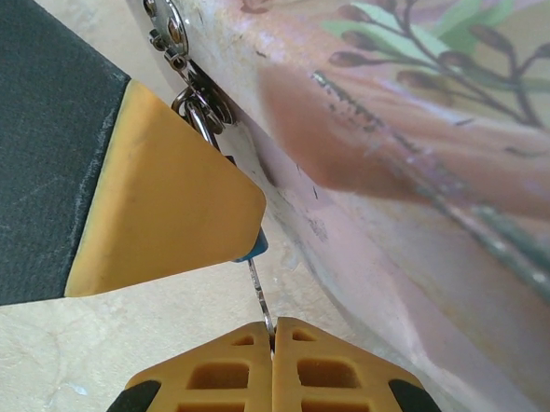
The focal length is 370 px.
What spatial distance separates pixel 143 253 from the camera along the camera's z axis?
62 mm

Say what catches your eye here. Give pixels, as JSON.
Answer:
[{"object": "key", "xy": [260, 292]}]

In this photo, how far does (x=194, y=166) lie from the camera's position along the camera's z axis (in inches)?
2.63

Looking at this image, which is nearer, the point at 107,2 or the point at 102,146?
the point at 102,146

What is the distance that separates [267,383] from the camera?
64 millimetres

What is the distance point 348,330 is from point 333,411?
9.5 centimetres

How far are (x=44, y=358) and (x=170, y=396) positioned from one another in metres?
0.19

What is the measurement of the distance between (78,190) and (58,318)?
0.20 metres

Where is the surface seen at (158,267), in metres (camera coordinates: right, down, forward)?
(-0.021, 0.011, 0.066)

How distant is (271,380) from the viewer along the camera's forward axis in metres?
0.06

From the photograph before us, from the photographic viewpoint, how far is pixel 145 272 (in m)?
0.06

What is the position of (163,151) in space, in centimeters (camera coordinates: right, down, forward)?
(-1.9, -0.9, 6.1)

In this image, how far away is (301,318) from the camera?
0.16 metres

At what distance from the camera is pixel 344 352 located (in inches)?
2.92

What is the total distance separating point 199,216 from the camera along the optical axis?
0.07 meters

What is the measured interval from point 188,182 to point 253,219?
0.02 m

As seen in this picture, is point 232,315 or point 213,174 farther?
point 232,315

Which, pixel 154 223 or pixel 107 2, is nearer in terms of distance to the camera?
pixel 154 223
